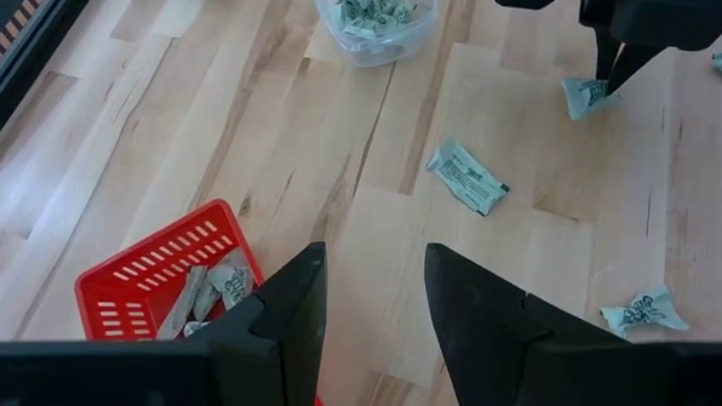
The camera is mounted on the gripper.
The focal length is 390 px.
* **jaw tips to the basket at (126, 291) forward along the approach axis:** 0.14 m
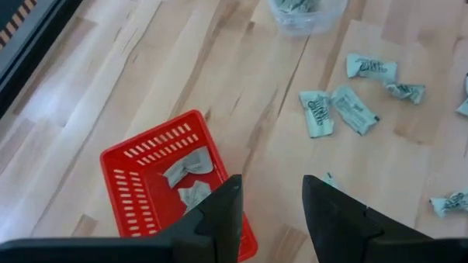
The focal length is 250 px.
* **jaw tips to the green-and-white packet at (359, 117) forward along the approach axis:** 0.19 m
